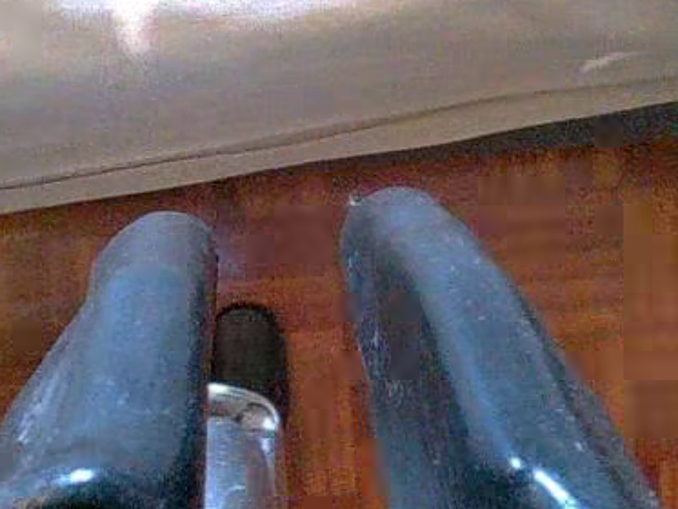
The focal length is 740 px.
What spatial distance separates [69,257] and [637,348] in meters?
0.521

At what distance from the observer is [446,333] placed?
6.7 centimetres

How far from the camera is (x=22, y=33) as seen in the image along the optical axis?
0.752ft

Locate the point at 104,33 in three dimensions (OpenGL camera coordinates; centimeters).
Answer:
(-7.6, 7.1, -23.3)

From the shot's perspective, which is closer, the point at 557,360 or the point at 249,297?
the point at 557,360

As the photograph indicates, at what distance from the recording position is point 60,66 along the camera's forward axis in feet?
0.785

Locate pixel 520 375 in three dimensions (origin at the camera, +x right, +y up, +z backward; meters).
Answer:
(0.015, -0.010, -0.063)

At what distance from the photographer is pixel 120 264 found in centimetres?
7.4

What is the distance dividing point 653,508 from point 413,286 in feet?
0.094

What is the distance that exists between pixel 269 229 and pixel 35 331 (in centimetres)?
23.0

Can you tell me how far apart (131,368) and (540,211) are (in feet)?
2.101

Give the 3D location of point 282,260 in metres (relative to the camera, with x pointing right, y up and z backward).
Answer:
(-0.051, -0.006, -0.648)

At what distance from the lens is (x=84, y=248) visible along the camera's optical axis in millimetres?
629

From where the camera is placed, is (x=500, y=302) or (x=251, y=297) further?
(x=251, y=297)

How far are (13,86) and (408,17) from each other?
0.136 meters

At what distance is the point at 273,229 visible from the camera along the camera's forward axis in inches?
25.45

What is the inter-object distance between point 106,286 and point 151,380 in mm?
15

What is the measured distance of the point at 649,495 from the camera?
2.53 inches

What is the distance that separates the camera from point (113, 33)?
0.233 metres

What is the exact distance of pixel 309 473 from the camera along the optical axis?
67.1 centimetres

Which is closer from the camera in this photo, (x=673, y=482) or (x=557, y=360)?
(x=557, y=360)
